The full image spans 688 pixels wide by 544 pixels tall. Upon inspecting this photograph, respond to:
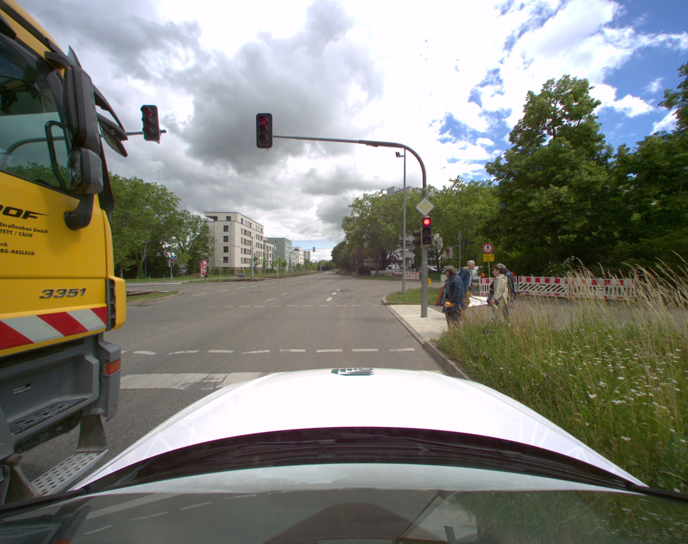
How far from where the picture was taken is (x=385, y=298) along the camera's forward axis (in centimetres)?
1211

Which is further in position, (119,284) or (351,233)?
(351,233)

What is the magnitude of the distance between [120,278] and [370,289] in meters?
18.3

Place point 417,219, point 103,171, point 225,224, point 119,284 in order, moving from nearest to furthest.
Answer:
point 103,171 < point 119,284 < point 417,219 < point 225,224

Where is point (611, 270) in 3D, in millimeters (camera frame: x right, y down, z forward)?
(12293, -1, 12028)

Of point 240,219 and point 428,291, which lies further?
point 240,219

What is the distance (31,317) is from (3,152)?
0.81 m

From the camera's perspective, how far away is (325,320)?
795 cm

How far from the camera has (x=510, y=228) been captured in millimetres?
18530

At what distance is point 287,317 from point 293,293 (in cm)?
853

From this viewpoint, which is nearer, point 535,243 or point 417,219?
point 535,243

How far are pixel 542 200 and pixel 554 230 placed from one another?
421 cm

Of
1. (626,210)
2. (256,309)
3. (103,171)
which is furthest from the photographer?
(626,210)

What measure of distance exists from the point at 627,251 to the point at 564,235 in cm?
479

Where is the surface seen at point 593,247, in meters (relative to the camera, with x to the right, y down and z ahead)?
(14.68, -1.34, 15.47)

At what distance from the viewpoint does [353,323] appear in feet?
24.5

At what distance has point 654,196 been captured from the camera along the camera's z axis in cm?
1170

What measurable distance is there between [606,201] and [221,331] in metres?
17.3

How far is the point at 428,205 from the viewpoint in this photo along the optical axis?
312 inches

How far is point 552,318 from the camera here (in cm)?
403

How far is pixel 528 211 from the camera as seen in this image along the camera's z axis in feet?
46.0

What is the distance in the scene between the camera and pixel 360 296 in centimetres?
1480

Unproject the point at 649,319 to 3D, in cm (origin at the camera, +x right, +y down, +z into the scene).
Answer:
(384, 62, 329)
